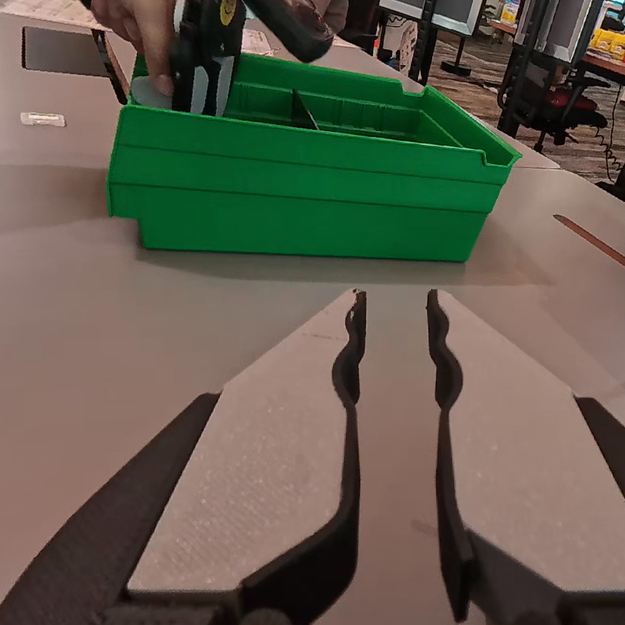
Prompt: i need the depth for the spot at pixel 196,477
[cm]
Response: 8.1 centimeters.

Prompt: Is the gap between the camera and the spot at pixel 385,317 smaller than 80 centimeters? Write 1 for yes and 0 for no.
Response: 1

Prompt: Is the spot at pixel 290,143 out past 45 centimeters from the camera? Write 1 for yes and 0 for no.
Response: 0

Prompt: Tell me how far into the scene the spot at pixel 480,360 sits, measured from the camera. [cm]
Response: 9.9 centimeters.

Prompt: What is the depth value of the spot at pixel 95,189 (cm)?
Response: 47.7 centimeters.

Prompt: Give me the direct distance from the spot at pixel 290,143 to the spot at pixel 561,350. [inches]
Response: 9.4 inches.

